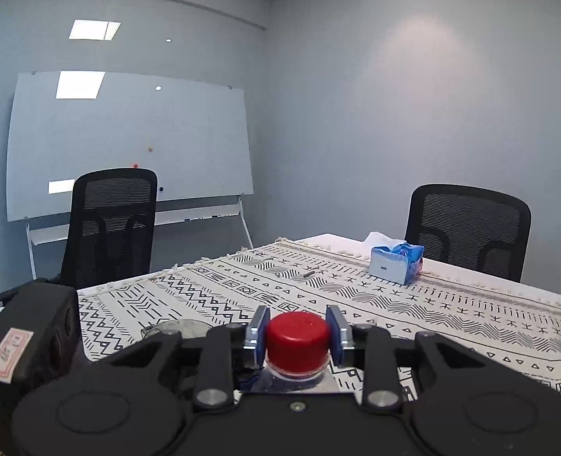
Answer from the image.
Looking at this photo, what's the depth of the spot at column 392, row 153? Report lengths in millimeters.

1661

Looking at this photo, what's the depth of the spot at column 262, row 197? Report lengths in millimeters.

2442

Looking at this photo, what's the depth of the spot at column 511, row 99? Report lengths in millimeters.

1092

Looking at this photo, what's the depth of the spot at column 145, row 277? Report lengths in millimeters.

627

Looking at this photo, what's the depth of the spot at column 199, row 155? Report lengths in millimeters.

1948

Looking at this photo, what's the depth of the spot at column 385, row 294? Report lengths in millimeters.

594

